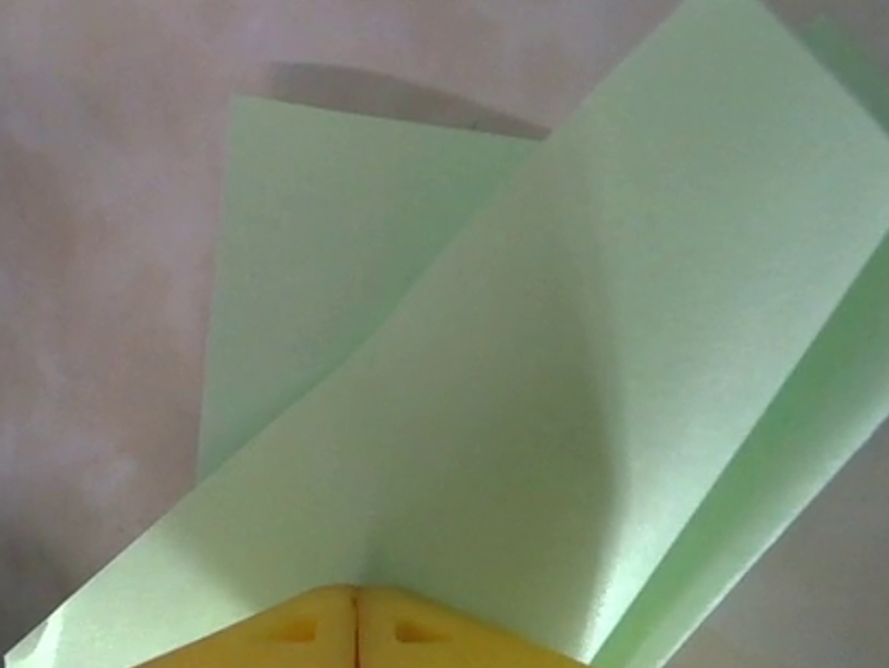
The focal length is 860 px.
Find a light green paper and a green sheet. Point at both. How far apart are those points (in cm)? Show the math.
Light green paper: pixel (516, 447), depth ≈ 7.7 cm
Green sheet: pixel (531, 386), depth ≈ 7.6 cm
Offset across the image ≈ 0.6 cm
Depth offset = 7.7 - 7.6 = 0.1 cm
Total distance = sqrt(offset across the image^2 + depth offset^2) = sqrt(0.6^2 + 0.1^2) = 0.6 cm
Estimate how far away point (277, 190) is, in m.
0.103
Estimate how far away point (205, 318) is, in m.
0.113
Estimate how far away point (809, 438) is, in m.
0.070
